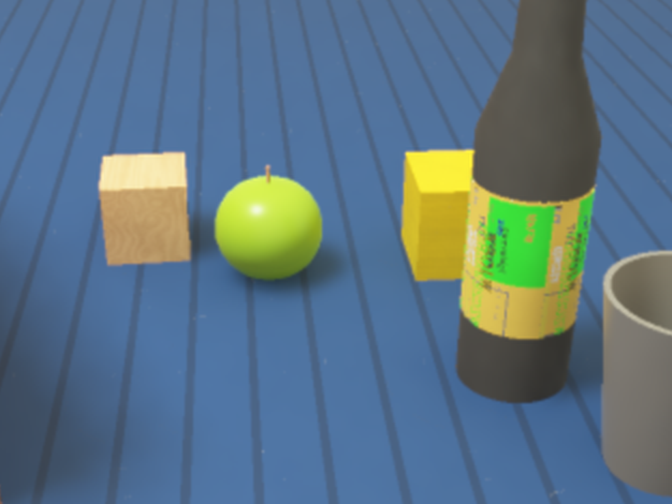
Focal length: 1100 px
Looking from the camera, how much further away is the point at (185, 234) than the point at (627, 453)? Use cm. Roughly is fine. Don't use digits. Answer: nineteen centimetres
What depth would a depth sensor at the camera report for the point at (333, 37)? Use cm. Roughly is fine. Don't use digits. Answer: one hundred eleven centimetres
Checking: how far is the bottle located at (533, 185) from my camera right now? Use cm. Roughly is fine. Don't use digits. Answer: fifty-one centimetres
How far is the bottle located at (533, 185) located from the point at (323, 451)? Use cm. Roughly is fine. Don't use digits. Answer: sixteen centimetres
How far away from the viewer does the point at (464, 185) sit? Use cm. Roughly is fine. Don't use digits. Answer: sixty-six centimetres
Are the camera and the point at (561, 65) separated by more than 100 centimetres? Answer: no
